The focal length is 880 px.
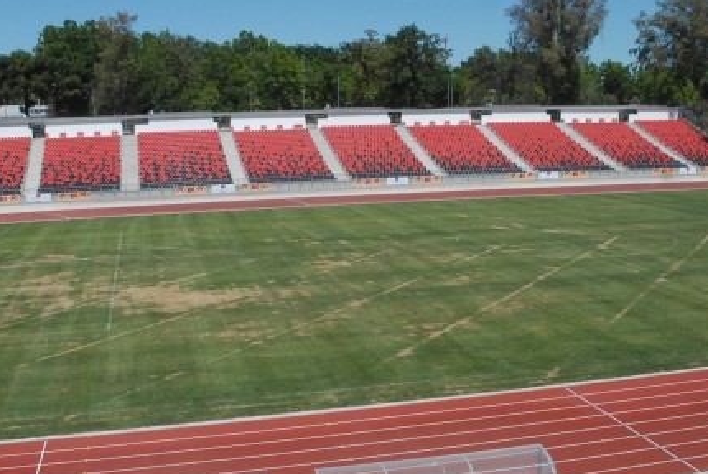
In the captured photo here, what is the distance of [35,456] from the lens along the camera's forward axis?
1727 centimetres

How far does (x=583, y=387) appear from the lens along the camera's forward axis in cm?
1999

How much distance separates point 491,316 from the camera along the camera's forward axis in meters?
26.4

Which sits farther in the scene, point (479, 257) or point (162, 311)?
point (479, 257)

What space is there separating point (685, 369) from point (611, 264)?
1309cm

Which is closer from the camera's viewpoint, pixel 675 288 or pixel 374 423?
pixel 374 423

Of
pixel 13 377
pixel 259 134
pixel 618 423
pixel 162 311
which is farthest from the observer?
pixel 259 134

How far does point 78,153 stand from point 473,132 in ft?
106

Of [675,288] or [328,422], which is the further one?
[675,288]

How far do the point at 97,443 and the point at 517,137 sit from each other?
6278cm

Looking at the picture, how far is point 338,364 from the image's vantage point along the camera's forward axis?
22302 millimetres

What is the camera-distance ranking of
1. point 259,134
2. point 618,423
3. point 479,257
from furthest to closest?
point 259,134
point 479,257
point 618,423

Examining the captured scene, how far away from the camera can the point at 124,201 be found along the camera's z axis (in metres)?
59.4

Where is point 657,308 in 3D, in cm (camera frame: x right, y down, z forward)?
(938, 220, 2677)

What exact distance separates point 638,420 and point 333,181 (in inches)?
1909

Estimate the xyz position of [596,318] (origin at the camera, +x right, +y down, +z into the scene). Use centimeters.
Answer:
(723, 242, 2587)

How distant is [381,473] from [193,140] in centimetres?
6148

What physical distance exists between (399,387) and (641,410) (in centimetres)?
545

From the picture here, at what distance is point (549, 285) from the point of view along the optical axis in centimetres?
3039

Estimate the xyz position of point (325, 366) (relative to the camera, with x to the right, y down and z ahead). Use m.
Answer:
(-0.72, 3.26, 22.21)

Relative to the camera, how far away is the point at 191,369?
22.4m

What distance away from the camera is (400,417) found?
18564mm

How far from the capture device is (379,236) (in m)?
42.4
